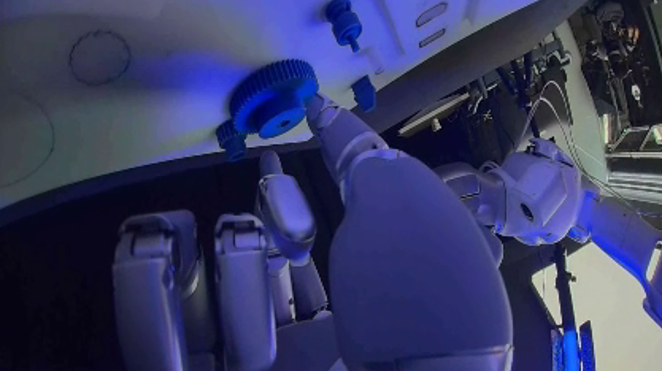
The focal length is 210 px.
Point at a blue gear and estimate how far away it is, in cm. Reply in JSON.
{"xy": [270, 102], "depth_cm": 12.3}
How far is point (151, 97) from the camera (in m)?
0.076
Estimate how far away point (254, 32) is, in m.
0.082
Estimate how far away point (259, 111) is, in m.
0.126
